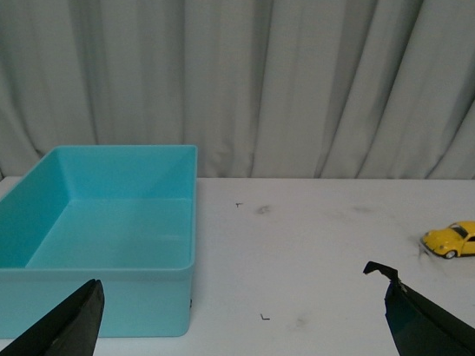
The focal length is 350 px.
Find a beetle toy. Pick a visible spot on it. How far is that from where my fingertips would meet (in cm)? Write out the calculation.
Where the fingertips would meet: at (236, 282), depth ≈ 10.2 cm
Beetle toy: at (455, 238), depth ≈ 49.6 cm
Forward = object depth − fingertip depth = 49.6 − 10.2 = 39.4 cm
Right of the fingertips ≈ 35.1 cm
Down from the fingertips ≈ 2.1 cm
Straight-line distance = √(forward² + right² + down²) = √(39.4² + 35.1² + 2.1²) = 52.8 cm
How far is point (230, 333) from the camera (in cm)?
39.6
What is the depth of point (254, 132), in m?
0.641
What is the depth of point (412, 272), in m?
0.489
